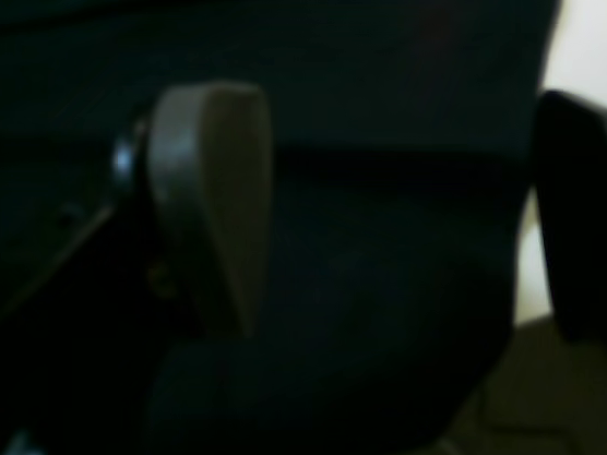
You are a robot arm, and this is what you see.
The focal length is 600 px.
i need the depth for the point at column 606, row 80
Approximately 7.4 inches.
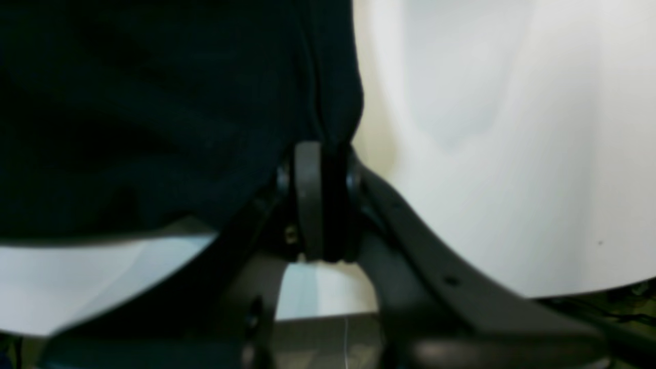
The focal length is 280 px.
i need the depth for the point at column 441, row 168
Approximately 6.3 inches.
